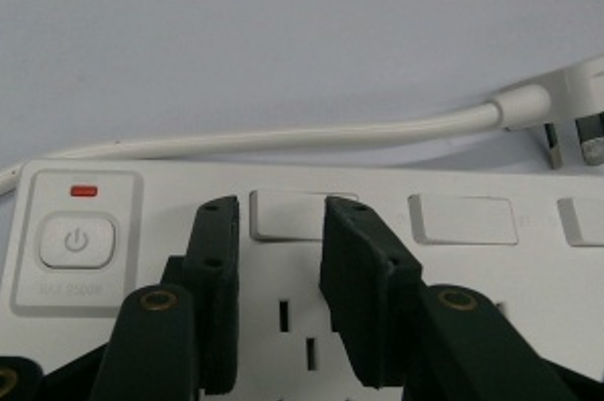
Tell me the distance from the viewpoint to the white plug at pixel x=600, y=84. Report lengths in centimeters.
13.0 cm, roughly.
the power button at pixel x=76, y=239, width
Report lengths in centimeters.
The power button at pixel x=76, y=239: about 1.8 cm.
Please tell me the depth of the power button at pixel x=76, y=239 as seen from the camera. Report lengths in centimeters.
Somewhere near 10.9 cm.
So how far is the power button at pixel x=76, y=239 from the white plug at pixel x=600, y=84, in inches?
About 6.2 in.
